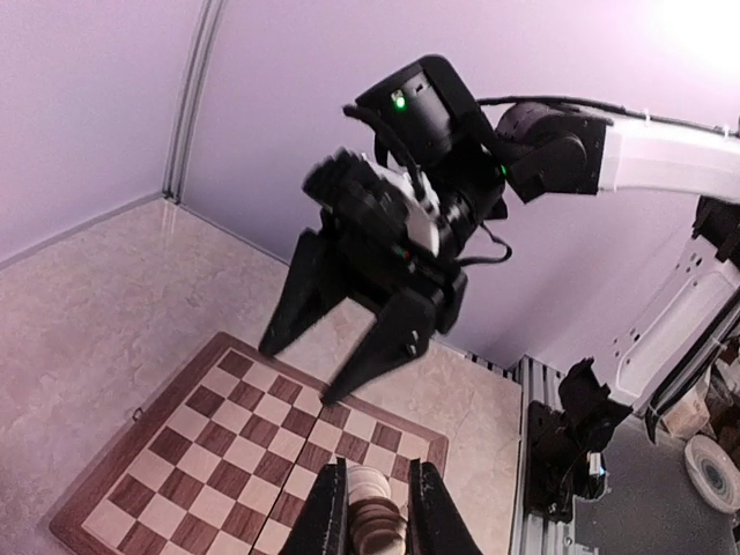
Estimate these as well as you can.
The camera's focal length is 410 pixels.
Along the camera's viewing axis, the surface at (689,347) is 55.9 cm out.
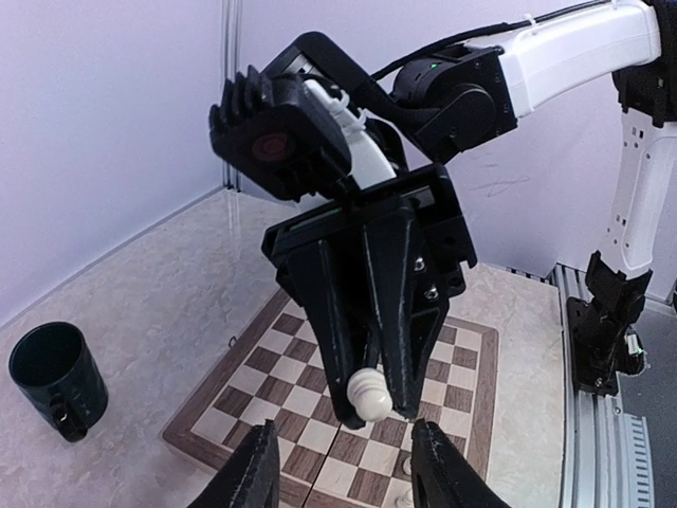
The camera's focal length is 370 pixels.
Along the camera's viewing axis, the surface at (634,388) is 37.8 cm out.
